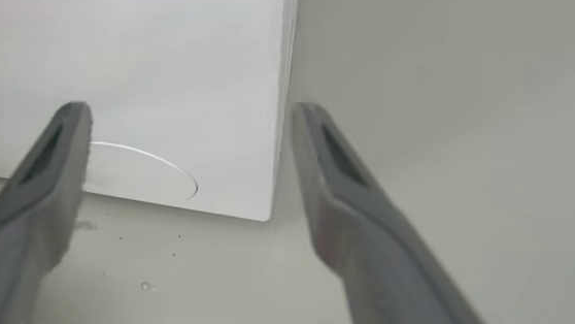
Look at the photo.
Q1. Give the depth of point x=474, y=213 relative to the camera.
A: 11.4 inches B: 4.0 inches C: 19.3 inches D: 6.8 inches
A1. C

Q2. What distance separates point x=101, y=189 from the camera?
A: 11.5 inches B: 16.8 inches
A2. B

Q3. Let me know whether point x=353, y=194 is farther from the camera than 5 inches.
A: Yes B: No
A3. B

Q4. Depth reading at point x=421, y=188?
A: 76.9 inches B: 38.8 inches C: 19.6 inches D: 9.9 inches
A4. C

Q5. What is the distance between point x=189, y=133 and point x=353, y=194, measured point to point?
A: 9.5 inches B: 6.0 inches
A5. A

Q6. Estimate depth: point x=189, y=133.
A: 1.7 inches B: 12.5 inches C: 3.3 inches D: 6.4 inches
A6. B

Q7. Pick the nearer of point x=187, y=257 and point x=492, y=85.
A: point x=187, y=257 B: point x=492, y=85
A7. A

